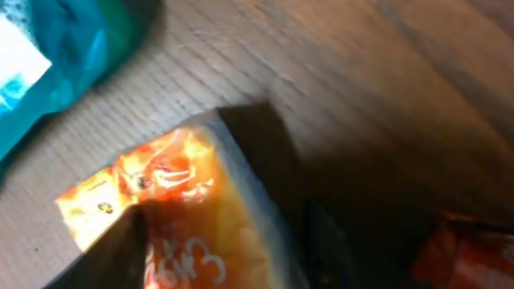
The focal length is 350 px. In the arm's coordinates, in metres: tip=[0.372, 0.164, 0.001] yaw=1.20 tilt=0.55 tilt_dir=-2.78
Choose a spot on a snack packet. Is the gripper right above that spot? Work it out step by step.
Snack packet: pixel (219, 254)
Going straight down, the gripper lands at: (214, 230)
Error right in the picture: about 0.007 m
Error up in the picture: about 0.001 m
Picture right, in the arm's axes = (cos(yaw), sin(yaw)) = (cos(1.20), sin(1.20)) = (0.362, 0.932)
Picture up, in the arm's axes = (-sin(yaw), cos(yaw)) = (-0.932, 0.362)
Move = error right * picture right + error up * picture up = 0.007 * (0.362, 0.932) + 0.001 * (-0.932, 0.362) = (0.002, 0.007) m
Goal = tip + move = (0.372, 0.164) + (0.002, 0.007) = (0.374, 0.171) m
Length of the move = sqrt(0.002^2 + 0.007^2) = 0.007 m
Lined up (within 0.02 m)? 0.007 < 0.02, so yes
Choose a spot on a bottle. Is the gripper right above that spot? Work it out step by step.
Bottle: pixel (8, 31)
Going straight down, the gripper lands at: (214, 230)
Error right in the picture: about -0.049 m
Error up in the picture: about 0.053 m
Picture right, in the arm's axes = (cos(yaw), sin(yaw)) = (cos(1.20), sin(1.20)) = (0.362, 0.932)
Picture up, in the arm's axes = (-sin(yaw), cos(yaw)) = (-0.932, 0.362)
Move = error right * picture right + error up * picture up = -0.049 * (0.362, 0.932) + 0.053 * (-0.932, 0.362) = (-0.067, -0.026) m
Goal = tip + move = (0.372, 0.164) + (-0.067, -0.026) = (0.305, 0.138) m
Length of the move = sqrt((-0.067)^2 + (-0.026)^2) = 0.072 m
Lined up (within 0.02 m)? 0.072 >= 0.02, so no
